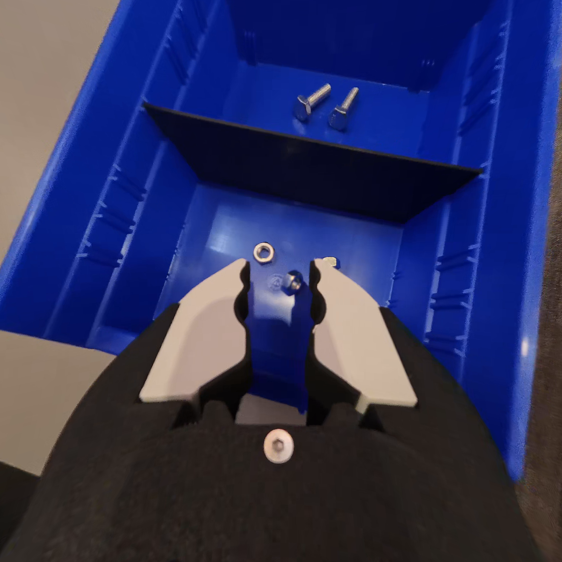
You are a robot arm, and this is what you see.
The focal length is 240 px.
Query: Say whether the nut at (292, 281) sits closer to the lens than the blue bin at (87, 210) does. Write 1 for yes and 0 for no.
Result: 0
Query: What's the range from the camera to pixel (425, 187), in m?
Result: 0.150 m.
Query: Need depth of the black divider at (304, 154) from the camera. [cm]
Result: 14.7 cm.
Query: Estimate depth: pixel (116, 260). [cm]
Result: 15.3 cm.
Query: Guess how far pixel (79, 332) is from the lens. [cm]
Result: 14.0 cm.
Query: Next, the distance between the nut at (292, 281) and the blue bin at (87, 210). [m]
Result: 0.132 m.
